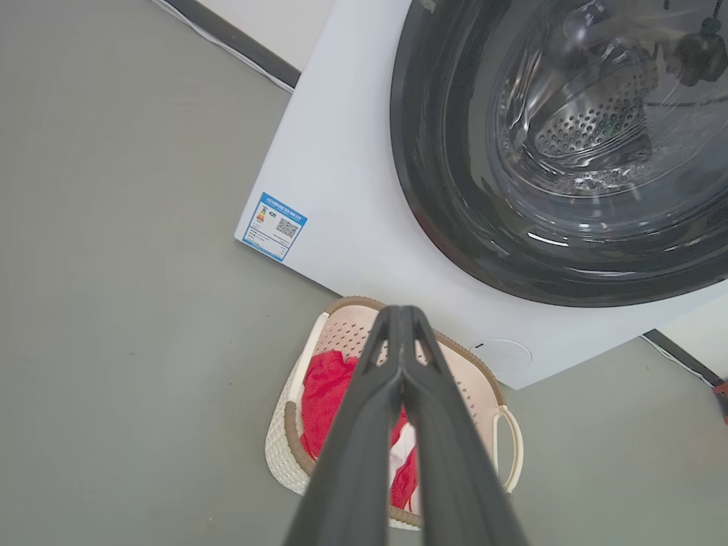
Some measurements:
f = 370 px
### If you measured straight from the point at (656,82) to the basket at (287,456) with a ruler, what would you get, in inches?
23.2

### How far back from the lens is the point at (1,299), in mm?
425

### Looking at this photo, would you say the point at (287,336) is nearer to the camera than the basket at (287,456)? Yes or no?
No.

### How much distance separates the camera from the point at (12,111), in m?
0.540

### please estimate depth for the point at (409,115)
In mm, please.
435

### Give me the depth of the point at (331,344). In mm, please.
564

